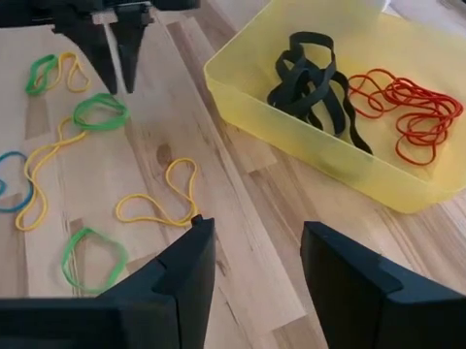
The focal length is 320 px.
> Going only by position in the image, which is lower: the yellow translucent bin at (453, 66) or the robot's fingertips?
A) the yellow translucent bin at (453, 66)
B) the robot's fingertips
B
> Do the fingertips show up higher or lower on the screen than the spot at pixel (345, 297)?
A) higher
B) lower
A
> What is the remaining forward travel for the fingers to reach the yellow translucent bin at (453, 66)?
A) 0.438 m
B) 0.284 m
B
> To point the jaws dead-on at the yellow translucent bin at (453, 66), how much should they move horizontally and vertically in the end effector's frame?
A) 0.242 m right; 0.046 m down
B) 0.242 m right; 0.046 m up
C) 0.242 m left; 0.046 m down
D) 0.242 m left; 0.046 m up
B
